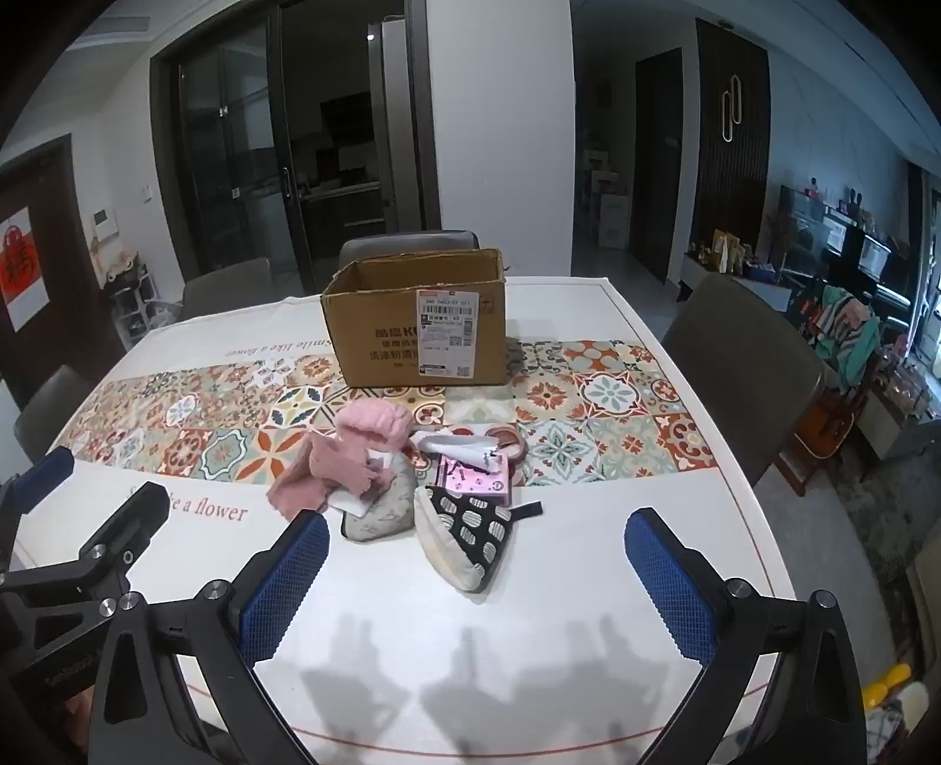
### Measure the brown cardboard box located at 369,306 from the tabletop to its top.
It's 0.148 m tall.

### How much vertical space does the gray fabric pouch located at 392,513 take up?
I'd say 0.030 m.

